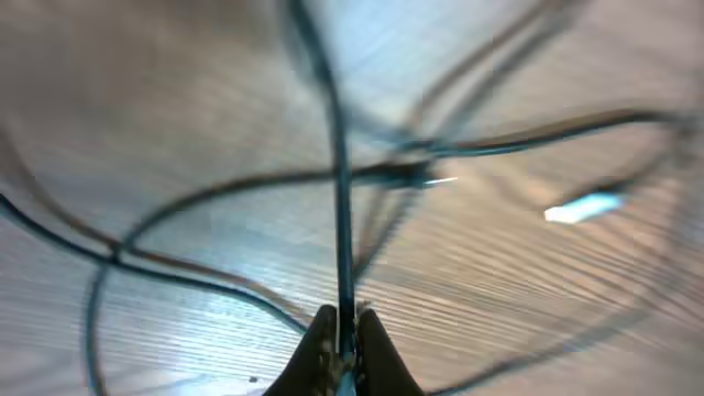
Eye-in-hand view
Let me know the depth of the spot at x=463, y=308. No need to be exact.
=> 21 cm
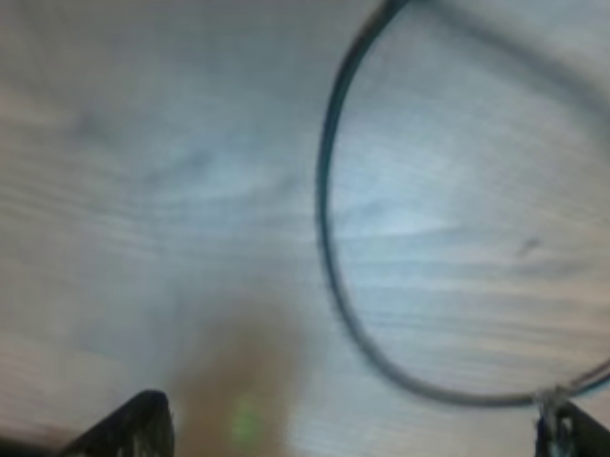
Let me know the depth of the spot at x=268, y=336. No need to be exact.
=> 27 cm
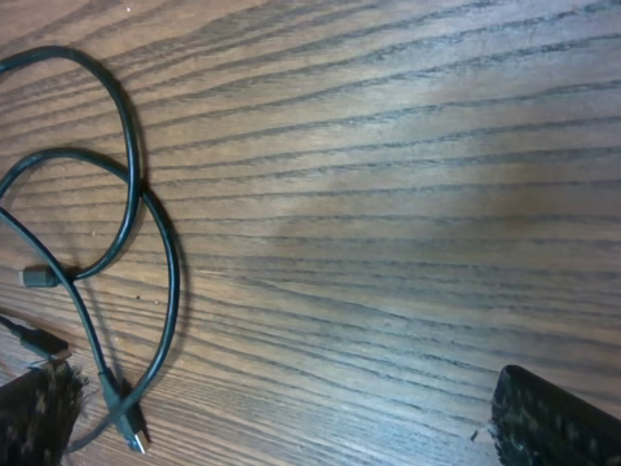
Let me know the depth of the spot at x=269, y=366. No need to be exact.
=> 18 cm
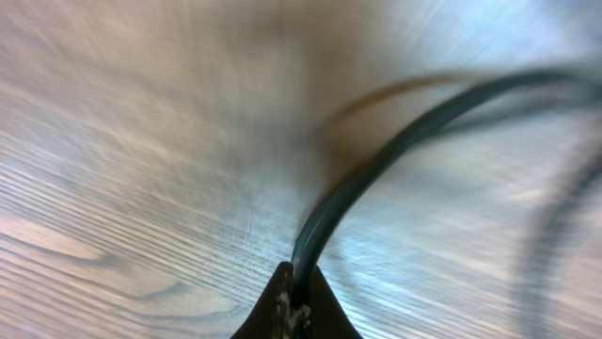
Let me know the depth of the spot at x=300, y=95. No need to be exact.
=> 11 cm
